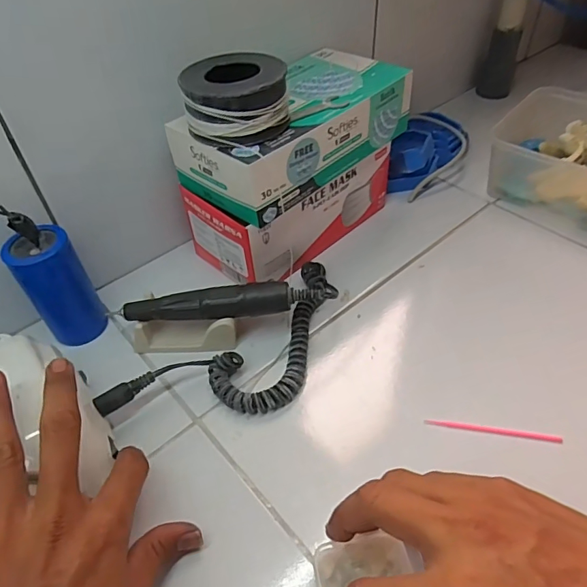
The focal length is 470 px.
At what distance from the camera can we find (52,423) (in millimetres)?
255

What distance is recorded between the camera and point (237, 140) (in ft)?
1.167

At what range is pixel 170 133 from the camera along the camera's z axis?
40.2 centimetres

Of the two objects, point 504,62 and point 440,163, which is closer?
point 440,163

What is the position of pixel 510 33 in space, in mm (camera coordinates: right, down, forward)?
(293, -352, 632)

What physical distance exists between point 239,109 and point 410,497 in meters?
0.279

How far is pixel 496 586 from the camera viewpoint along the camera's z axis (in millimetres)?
192

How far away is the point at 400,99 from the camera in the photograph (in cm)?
43.7

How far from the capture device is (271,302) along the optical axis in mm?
387

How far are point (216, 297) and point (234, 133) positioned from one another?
13.2cm

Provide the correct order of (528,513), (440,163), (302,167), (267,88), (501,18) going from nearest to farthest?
(528,513), (267,88), (302,167), (440,163), (501,18)

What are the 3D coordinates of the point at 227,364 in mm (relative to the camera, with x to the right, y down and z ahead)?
(-54, 58, 383)

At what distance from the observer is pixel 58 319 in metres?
0.398

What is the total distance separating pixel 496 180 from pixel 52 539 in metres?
0.530

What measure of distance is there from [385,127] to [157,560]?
1.298 ft

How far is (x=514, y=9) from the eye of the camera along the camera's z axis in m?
0.612

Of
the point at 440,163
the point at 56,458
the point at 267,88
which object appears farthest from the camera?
the point at 440,163

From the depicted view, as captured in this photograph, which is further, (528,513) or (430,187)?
(430,187)

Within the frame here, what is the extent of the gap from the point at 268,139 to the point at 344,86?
0.113 meters

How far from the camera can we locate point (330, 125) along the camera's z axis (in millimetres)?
386

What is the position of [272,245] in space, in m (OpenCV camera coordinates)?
(-0.019, -0.043, 0.418)

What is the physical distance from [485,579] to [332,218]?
336mm

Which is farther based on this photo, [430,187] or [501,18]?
[501,18]
